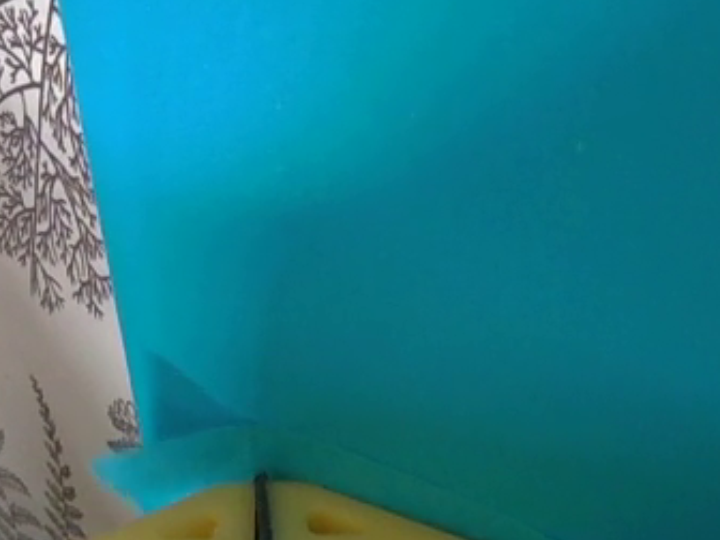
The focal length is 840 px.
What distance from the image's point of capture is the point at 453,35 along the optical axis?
0.210 feet

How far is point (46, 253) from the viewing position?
0.367ft

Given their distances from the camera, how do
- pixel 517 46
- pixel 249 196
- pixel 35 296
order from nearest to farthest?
pixel 517 46
pixel 249 196
pixel 35 296

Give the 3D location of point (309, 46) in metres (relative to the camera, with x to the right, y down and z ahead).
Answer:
(-0.004, -0.019, 0.072)

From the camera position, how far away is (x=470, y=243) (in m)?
0.070

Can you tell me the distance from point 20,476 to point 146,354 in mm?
58

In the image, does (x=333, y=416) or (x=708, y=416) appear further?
(x=333, y=416)

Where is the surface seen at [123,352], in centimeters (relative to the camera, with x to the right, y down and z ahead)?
(-3.1, 1.1, 10.7)

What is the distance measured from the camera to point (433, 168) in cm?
6.9

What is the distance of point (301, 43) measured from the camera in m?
0.072

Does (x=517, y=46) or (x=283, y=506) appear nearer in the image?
(x=517, y=46)

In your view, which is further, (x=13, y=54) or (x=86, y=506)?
(x=86, y=506)

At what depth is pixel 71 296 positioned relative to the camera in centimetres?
11.1

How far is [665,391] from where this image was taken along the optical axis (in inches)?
2.53

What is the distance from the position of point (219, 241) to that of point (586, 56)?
0.043 m

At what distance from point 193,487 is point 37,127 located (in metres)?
0.050

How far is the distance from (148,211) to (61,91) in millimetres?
20

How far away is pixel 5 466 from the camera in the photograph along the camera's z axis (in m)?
0.145

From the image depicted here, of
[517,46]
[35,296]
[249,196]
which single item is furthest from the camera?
[35,296]

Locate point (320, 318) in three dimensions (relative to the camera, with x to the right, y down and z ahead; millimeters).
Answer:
(-4, 5, 82)

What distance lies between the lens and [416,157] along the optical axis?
0.229 ft

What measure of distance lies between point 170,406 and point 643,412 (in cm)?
5.7

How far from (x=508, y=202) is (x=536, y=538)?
1.17 inches
